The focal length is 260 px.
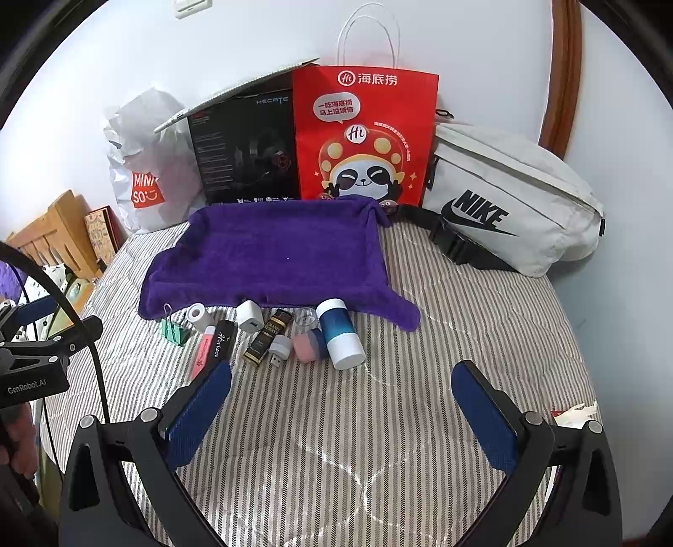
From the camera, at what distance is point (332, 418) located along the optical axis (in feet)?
0.769

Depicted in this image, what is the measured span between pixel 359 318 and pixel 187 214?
0.437 m

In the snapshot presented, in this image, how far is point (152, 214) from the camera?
1.366 feet

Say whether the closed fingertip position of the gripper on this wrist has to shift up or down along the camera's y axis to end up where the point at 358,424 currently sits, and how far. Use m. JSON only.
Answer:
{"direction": "down", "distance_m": 0.101}

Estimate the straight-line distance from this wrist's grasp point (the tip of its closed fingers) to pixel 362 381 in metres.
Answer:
0.151

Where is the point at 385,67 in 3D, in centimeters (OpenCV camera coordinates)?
(6.7, -33.0, 28.4)

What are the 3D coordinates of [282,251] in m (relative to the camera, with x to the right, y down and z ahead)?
(-0.093, -0.054, 0.398)

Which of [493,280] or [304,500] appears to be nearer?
[304,500]

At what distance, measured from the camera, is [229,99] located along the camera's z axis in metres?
0.326

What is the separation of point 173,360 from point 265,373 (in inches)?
5.17

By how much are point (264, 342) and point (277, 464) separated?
0.138 metres

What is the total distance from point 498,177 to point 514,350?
258mm

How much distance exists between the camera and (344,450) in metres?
0.211

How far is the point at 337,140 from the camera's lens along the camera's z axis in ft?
1.243

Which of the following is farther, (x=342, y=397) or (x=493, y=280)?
(x=493, y=280)

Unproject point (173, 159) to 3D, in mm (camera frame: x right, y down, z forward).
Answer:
(-319, -240, 370)

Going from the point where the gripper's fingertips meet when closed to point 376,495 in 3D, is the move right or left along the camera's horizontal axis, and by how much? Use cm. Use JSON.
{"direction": "right", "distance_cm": 3.1}

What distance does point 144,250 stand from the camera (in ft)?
1.380

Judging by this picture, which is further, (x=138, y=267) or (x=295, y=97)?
(x=138, y=267)

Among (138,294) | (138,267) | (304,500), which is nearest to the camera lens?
(304,500)

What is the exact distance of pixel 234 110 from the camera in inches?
13.51

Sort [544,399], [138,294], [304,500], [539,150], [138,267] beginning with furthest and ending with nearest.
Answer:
[138,267] > [138,294] > [539,150] > [544,399] > [304,500]

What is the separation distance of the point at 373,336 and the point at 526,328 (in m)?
0.227

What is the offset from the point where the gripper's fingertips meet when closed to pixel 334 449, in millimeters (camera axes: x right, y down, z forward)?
(-8, 120, 82)

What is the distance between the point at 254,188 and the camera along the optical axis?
0.464 m

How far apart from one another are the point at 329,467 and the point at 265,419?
8.1 cm

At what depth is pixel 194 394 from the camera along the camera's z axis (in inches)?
2.94
